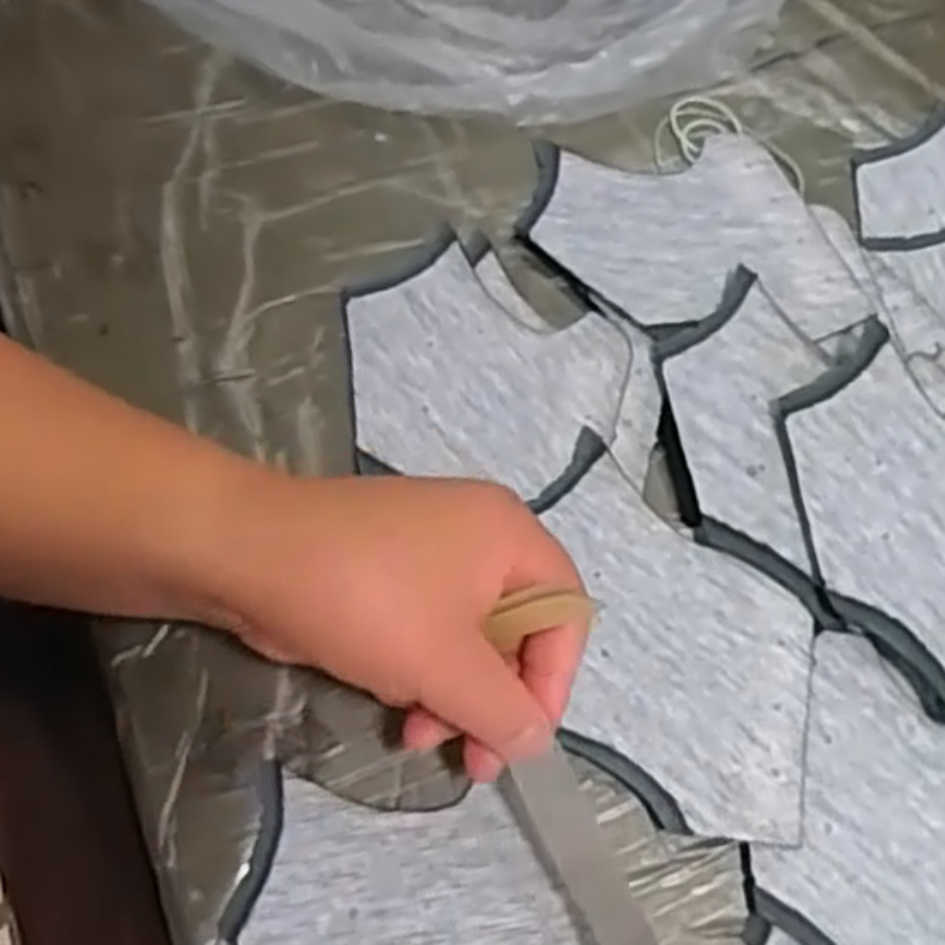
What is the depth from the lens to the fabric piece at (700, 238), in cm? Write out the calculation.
Edge pixels: (527, 234), (862, 258)
Real size parallel to the image plane ≈ 13.8 cm
Apparent size = √((862 - 527)² + (258 - 234)²) = 336 px
Focal length ≈ 1120 px
Depth = focal length × real size / apparent size = 1120 × 13.8 / 336 = 46.0 cm
